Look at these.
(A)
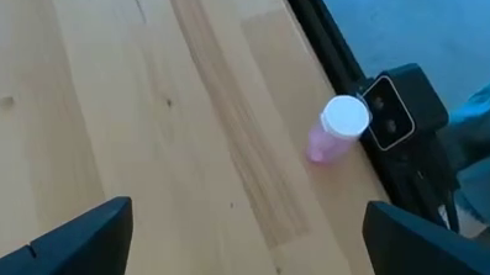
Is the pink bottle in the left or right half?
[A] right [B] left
[A] right
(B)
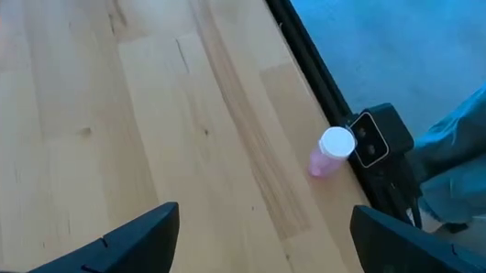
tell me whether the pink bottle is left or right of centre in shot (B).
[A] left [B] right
[B] right
